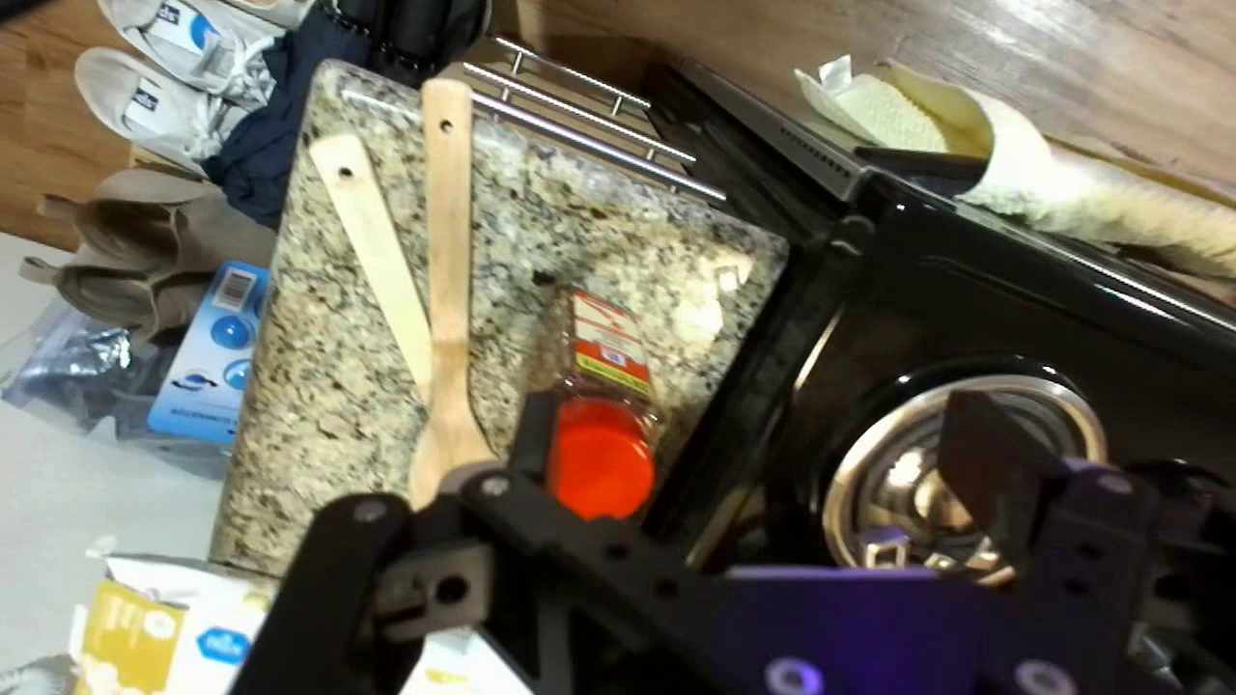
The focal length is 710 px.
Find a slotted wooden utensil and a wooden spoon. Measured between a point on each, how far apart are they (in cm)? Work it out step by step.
Slotted wooden utensil: pixel (336, 152), depth ≈ 36.3 cm
Wooden spoon: pixel (452, 447), depth ≈ 45.6 cm
Difference in the image plane ≈ 16.8 cm
Depth difference = 45.6 − 36.3 = 9.3 cm
Straight-line distance = √(difference in the image plane² + depth difference²) = √(16.8² + 9.3²) = 19.2 cm
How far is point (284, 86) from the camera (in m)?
0.647
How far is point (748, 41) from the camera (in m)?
1.171
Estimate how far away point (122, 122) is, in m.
0.692
